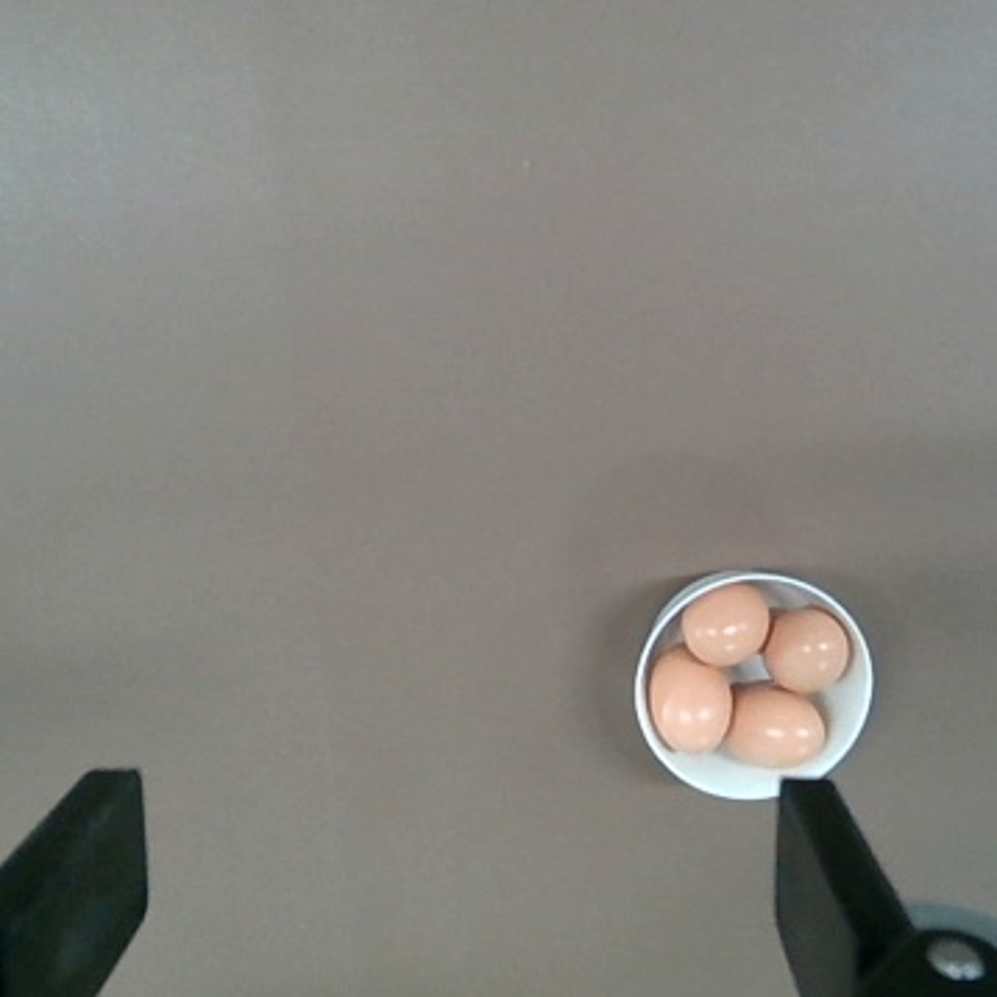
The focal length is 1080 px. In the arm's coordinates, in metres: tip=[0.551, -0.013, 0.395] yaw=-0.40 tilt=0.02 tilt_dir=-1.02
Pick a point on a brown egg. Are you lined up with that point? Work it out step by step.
Brown egg: pixel (686, 694)
Spot straight below the gripper: (500, 426)
Error right in the image ≈ 0.090 m
Error up in the image ≈ -0.129 m
Image right, in the arm's axes = (cos(yaw), sin(yaw)) = (cos(-0.40), sin(-0.40)) = (0.921, -0.389)
Image up, in the arm's axes = (-sin(yaw), cos(yaw)) = (0.389, 0.921)
Move = error right * image right + error up * image up = 0.090 * (0.921, -0.389) + (-0.129) * (0.389, 0.921) = (0.033, -0.154) m
Goal = tip + move = (0.551, -0.013) + (0.033, -0.154) = (0.584, -0.167) m
Distance to move = sqrt(0.033^2 + (-0.154)^2) = 0.157 m
Lined up (within 0.02 m)? 0.157 >= 0.02, so no
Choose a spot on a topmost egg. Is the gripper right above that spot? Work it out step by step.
Topmost egg: pixel (731, 619)
Spot straight below the gripper: (500, 426)
Error right in the image ≈ 0.112 m
Error up in the image ≈ -0.090 m
Image right, in the arm's axes = (cos(yaw), sin(yaw)) = (cos(-0.40), sin(-0.40)) = (0.921, -0.389)
Image up, in the arm's axes = (-sin(yaw), cos(yaw)) = (0.389, 0.921)
Move = error right * image right + error up * image up = 0.112 * (0.921, -0.389) + (-0.090) * (0.389, 0.921) = (0.068, -0.126) m
Goal = tip + move = (0.551, -0.013) + (0.068, -0.126) = (0.619, -0.139) m
Distance to move = sqrt(0.068^2 + (-0.126)^2) = 0.143 m
Lined up (within 0.02 m)? 0.143 >= 0.02, so no
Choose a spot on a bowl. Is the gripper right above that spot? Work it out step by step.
Bowl: pixel (711, 772)
Spot straight below the gripper: (500, 426)
Error right in the image ≈ 0.104 m
Error up in the image ≈ -0.172 m
Image right, in the arm's axes = (cos(yaw), sin(yaw)) = (cos(-0.40), sin(-0.40)) = (0.921, -0.389)
Image up, in the arm's axes = (-sin(yaw), cos(yaw)) = (0.389, 0.921)
Move = error right * image right + error up * image up = 0.104 * (0.921, -0.389) + (-0.172) * (0.389, 0.921) = (0.029, -0.199) m
Goal = tip + move = (0.551, -0.013) + (0.029, -0.199) = (0.580, -0.212) m
Distance to move = sqrt(0.029^2 + (-0.199)^2) = 0.201 m
Lined up (within 0.02 m)? 0.201 >= 0.02, so no
